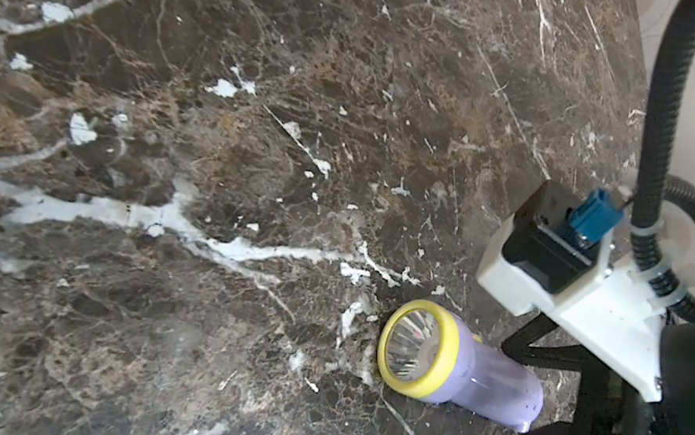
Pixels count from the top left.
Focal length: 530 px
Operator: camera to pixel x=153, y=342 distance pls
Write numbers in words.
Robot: Twenty centimetres
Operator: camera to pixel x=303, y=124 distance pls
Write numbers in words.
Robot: Twenty-seven centimetres
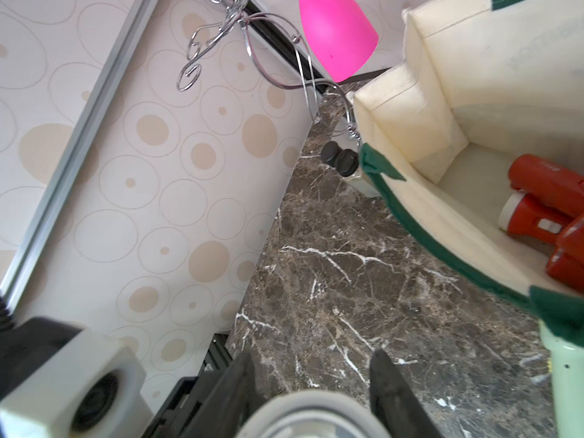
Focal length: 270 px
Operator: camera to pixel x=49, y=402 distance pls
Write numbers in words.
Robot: Nine centimetres
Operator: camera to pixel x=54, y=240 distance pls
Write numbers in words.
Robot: Fifty-three centimetres
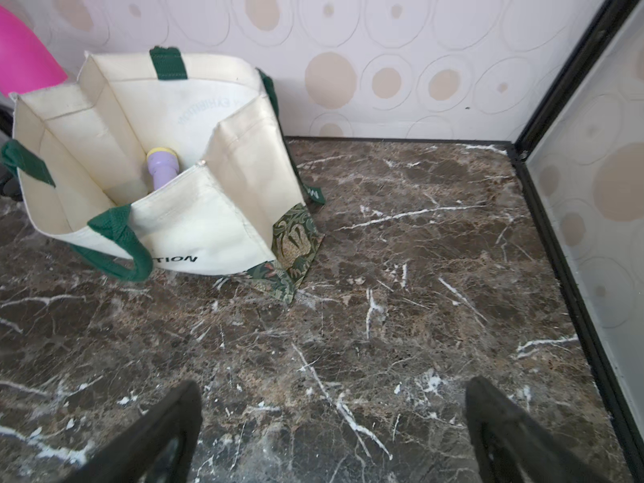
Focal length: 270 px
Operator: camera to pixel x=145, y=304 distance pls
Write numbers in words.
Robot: Forty-two centimetres
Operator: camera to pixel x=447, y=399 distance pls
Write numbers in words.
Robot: Thirty-three centimetres
